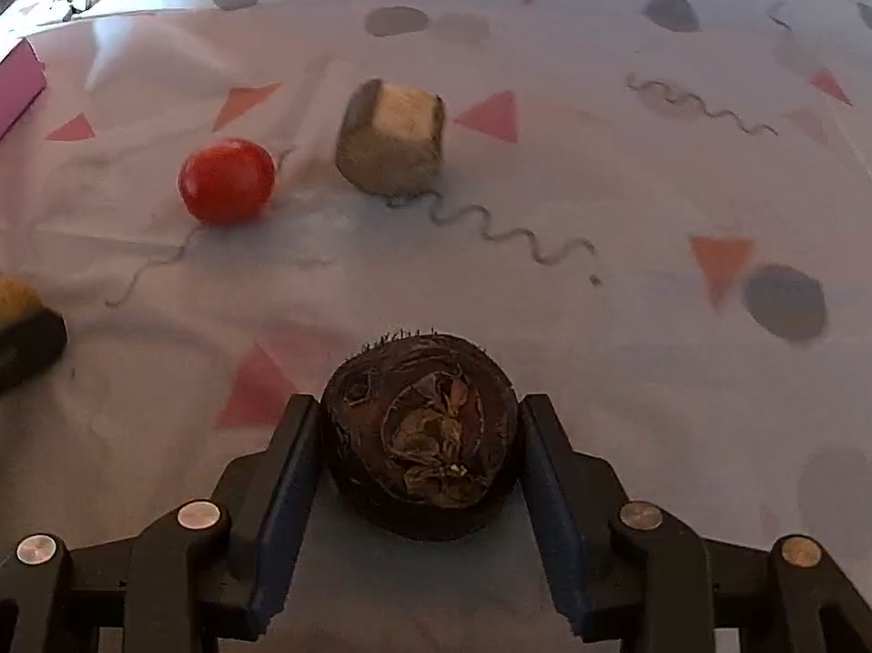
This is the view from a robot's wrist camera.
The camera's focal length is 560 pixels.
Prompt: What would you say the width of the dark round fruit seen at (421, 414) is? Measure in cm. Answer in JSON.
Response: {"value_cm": 3.9}

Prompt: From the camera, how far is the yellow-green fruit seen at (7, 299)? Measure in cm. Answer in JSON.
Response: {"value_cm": 13.4}

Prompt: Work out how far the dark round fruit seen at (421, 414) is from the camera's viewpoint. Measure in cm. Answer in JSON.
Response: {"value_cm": 10.5}

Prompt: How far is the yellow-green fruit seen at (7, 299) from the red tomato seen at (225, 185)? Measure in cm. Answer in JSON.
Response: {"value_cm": 7.7}

